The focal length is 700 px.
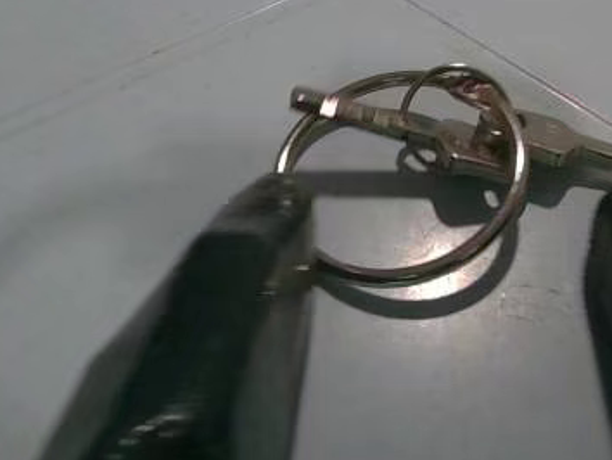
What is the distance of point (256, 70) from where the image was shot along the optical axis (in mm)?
133

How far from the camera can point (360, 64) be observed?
0.13 meters

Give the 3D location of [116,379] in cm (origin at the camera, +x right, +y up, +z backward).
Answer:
(-1.7, -1.3, -6.8)

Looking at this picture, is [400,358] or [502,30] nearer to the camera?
[400,358]

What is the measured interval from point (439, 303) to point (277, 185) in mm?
30

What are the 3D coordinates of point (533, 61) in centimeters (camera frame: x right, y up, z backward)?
(4.3, 3.2, -12.8)

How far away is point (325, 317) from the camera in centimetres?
10.2

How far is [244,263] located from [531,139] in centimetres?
5.3

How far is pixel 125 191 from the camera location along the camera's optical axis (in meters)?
0.12

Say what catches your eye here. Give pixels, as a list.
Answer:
- silver key ring (405, 177)

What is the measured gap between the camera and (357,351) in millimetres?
98

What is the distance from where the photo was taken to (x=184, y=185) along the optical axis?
4.63 inches

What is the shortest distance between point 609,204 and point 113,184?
79 mm

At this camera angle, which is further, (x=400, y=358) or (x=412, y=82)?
(x=412, y=82)

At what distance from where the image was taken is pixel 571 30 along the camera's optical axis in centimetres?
13.3

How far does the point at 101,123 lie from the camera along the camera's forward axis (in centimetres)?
12.8

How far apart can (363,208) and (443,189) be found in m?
0.01
